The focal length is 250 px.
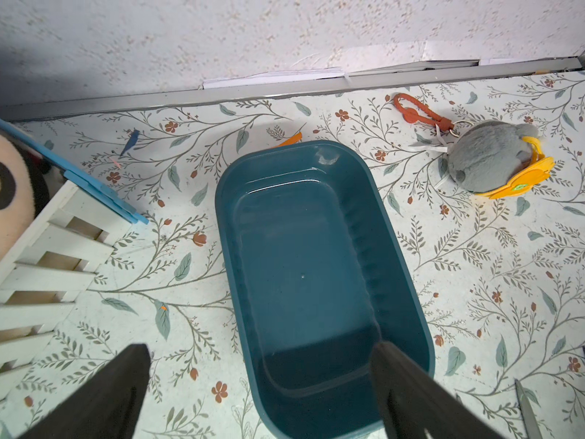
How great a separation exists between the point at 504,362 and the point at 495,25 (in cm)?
46.3

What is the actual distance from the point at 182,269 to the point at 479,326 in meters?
0.35

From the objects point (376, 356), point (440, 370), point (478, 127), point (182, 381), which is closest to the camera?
point (376, 356)

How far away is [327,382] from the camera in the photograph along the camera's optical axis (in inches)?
10.50

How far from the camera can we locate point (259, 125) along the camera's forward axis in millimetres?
333

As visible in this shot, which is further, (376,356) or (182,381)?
(182,381)

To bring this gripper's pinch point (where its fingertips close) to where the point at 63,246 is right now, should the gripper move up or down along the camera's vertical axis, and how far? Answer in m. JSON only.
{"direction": "up", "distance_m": 0.028}

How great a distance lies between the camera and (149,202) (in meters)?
0.28

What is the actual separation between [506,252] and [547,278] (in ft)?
0.17

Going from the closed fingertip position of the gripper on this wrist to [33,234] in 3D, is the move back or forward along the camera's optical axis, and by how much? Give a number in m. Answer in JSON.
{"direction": "forward", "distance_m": 0.065}

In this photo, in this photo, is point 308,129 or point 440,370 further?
point 308,129

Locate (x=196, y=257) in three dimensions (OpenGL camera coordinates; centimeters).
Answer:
(-11.1, -4.1, -27.2)

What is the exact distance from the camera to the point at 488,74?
0.46 m

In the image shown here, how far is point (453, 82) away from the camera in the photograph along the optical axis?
42.4 centimetres

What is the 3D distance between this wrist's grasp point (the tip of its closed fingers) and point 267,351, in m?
0.19

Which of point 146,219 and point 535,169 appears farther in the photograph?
point 535,169

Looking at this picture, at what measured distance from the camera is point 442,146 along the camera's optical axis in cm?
38.0

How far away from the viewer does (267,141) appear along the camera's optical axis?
32.9cm

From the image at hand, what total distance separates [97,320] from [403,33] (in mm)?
537

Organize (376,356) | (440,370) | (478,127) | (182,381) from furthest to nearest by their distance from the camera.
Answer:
1. (478,127)
2. (440,370)
3. (182,381)
4. (376,356)

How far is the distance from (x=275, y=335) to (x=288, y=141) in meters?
0.23

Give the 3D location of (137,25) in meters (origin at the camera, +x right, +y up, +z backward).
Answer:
(-0.178, 0.208, -0.262)

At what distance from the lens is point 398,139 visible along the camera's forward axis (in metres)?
0.37

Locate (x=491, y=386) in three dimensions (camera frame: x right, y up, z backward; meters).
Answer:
(0.216, -0.172, -0.296)

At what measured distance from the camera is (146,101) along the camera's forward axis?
0.31 metres

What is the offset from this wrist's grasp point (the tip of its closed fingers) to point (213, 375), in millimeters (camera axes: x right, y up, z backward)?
(-71, -100, -150)

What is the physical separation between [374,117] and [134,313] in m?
0.39
